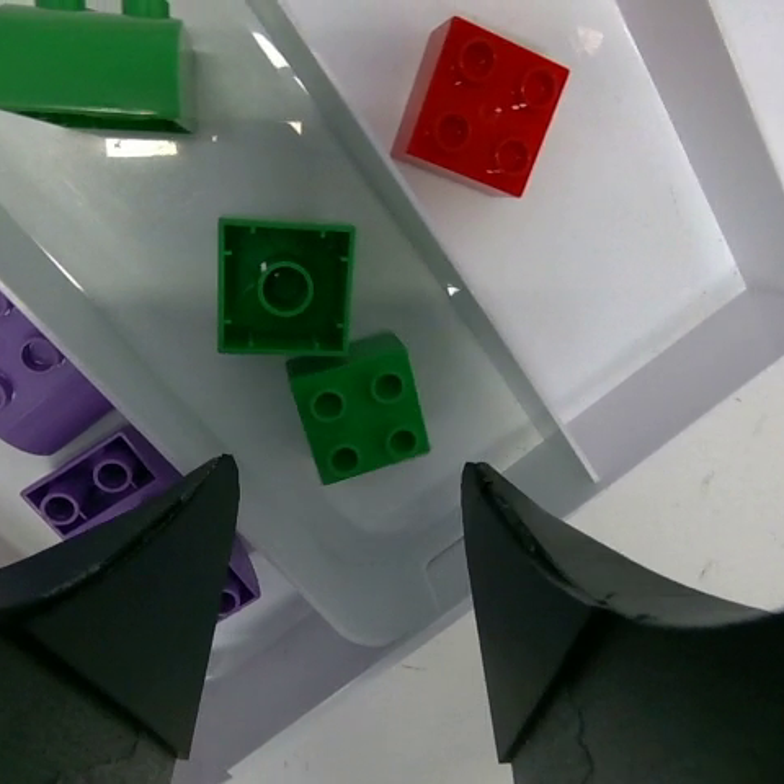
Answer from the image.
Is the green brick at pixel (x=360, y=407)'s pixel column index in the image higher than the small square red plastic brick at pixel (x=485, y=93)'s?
No
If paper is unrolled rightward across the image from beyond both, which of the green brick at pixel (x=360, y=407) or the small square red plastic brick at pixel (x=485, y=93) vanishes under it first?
The green brick
